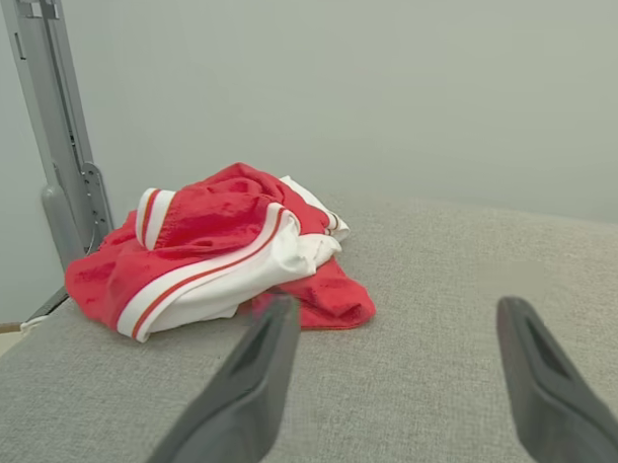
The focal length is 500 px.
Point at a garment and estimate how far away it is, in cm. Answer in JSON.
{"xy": [211, 250], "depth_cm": 30.3}
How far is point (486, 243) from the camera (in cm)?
43.7
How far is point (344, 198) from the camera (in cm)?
51.7
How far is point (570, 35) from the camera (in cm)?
68.9
